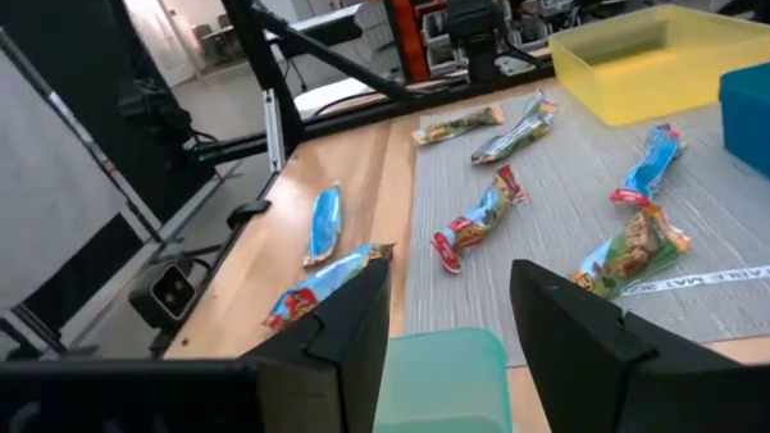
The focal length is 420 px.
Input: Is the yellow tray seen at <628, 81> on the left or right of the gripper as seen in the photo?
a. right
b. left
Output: a
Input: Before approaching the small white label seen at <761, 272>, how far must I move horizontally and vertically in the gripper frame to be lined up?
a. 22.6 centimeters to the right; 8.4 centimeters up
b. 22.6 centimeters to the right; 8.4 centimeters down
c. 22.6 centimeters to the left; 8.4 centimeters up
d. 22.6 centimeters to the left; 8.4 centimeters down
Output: b
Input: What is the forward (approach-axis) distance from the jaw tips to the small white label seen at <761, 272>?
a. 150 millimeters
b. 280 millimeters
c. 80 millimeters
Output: a
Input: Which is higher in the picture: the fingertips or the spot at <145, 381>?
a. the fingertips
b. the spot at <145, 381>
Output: a
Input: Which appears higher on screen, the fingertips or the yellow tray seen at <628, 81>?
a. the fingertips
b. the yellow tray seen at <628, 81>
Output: b
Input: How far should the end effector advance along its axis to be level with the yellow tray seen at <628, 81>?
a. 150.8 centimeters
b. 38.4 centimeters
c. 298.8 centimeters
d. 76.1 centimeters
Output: b
